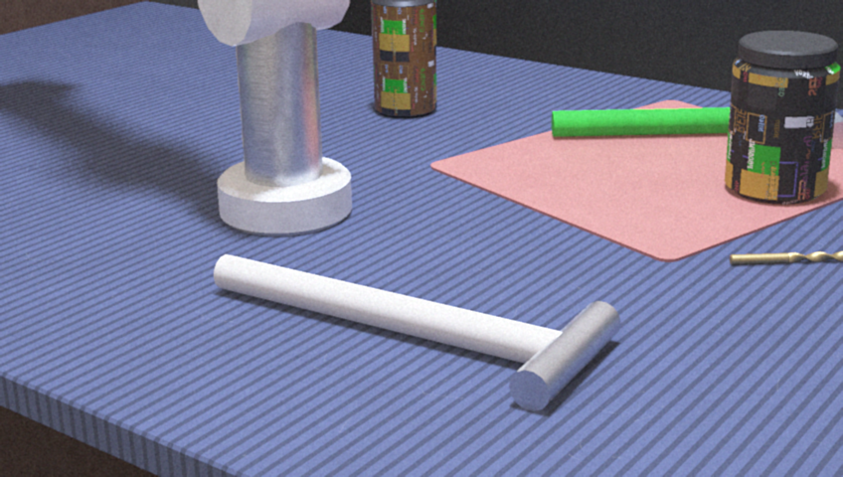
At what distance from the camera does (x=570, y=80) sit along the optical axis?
1461 millimetres

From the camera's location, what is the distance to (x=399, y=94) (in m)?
1.32

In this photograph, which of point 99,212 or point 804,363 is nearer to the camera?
point 804,363

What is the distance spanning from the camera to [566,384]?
784mm

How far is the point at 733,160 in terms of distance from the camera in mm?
1089

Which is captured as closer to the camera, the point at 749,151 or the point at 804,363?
the point at 804,363

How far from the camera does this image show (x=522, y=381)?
76.8cm

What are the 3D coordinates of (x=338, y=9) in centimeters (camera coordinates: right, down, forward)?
(-6.5, -18.1, 101.7)

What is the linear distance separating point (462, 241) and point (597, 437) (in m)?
0.31

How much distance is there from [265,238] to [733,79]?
40.9cm

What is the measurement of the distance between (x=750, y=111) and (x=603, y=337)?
0.32 metres

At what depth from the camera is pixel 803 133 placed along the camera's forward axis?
3.441 ft

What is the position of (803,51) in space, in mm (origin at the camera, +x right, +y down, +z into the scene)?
(305, -150, 1031)

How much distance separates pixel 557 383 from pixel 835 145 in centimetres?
56.4

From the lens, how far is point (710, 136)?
125.3cm

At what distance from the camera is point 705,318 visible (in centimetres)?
88.5

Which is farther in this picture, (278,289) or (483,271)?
(483,271)
